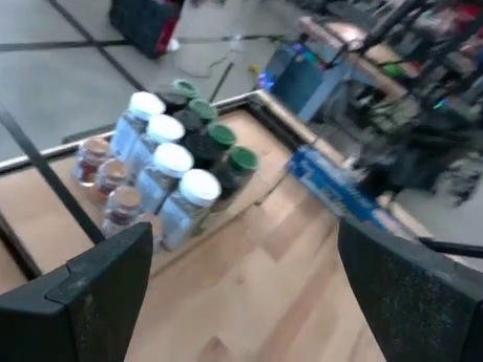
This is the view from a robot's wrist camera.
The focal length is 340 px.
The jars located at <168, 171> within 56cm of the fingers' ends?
yes

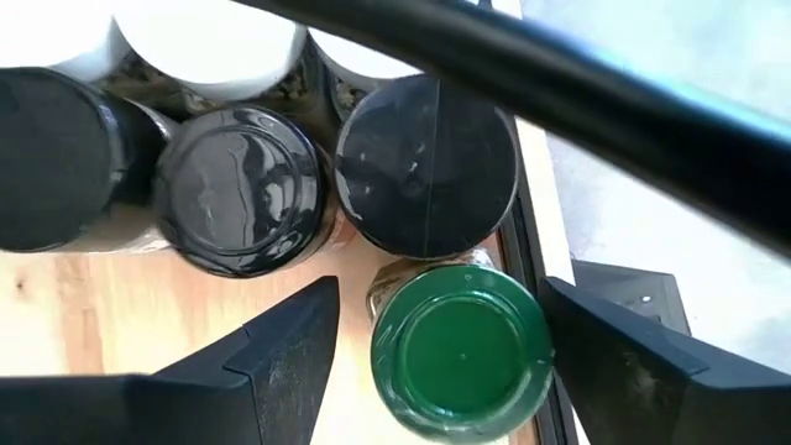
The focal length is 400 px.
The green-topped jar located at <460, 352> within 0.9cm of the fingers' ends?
no

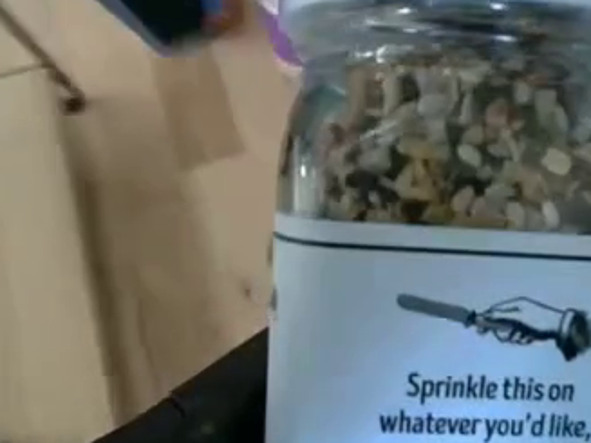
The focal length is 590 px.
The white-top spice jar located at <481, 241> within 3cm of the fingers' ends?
no

